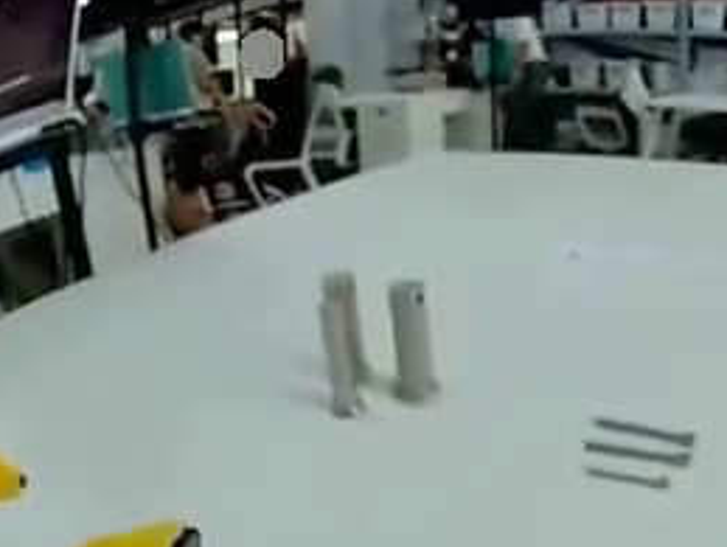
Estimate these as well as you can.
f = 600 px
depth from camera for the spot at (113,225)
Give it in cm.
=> 213.0 centimetres
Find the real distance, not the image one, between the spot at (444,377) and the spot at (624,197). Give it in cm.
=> 49.9 centimetres
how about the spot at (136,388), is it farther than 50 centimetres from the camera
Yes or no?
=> no
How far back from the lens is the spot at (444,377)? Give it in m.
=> 0.342 metres
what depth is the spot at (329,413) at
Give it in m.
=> 0.321 metres
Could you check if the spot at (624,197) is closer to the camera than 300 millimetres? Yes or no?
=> no
